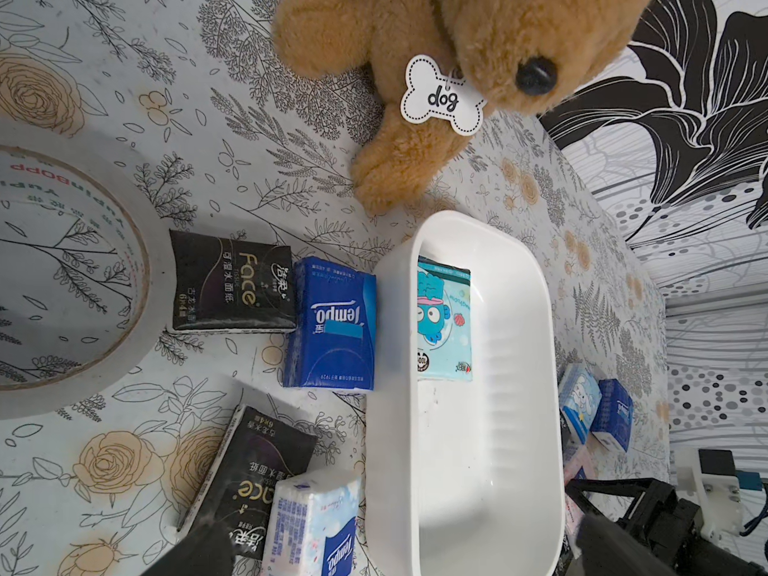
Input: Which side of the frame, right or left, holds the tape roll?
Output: left
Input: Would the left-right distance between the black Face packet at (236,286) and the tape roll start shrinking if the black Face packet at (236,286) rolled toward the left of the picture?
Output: yes
